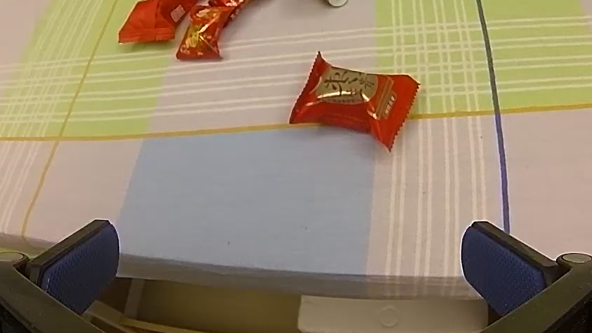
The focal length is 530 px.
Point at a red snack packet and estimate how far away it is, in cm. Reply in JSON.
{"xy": [371, 103], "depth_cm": 28.5}
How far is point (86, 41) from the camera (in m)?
0.408
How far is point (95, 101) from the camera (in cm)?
36.6
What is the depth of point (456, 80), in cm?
31.7
